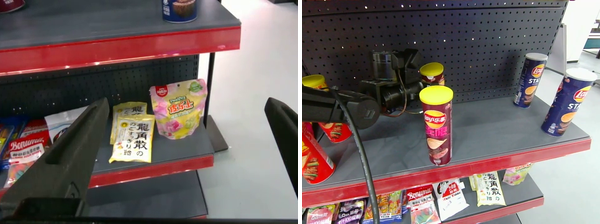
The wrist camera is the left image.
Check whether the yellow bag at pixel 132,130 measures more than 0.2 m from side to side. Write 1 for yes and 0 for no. 0
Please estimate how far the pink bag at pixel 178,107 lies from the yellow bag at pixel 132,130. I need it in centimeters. Estimated: 19.4 cm.
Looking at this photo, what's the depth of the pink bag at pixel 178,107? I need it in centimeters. 65.5 cm or so.
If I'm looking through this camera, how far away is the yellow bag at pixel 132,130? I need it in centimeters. Close to 72.7 cm.
